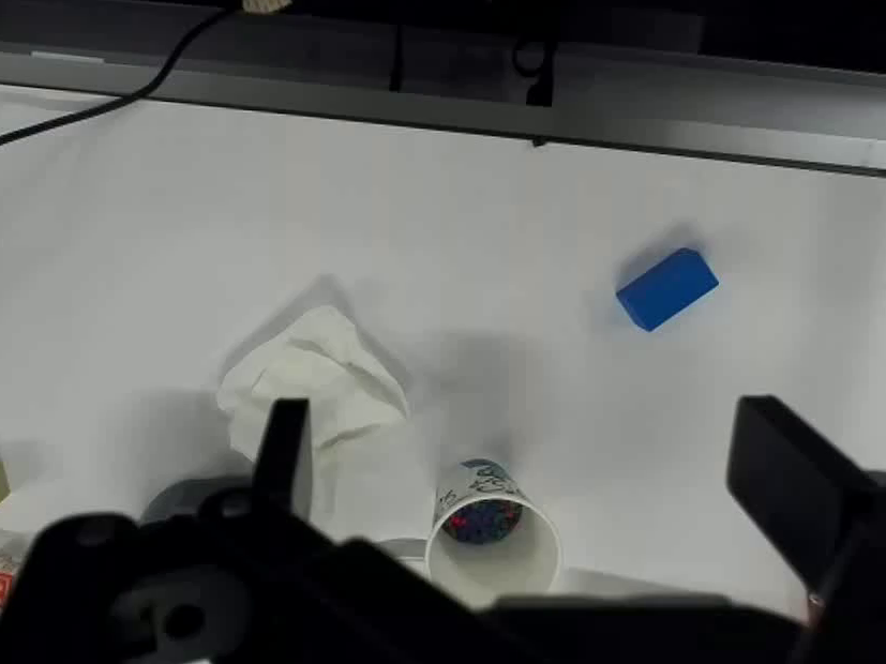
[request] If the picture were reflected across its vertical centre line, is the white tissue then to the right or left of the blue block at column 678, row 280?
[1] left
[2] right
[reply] 2
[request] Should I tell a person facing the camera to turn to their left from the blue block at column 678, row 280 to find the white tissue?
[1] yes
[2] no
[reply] 2
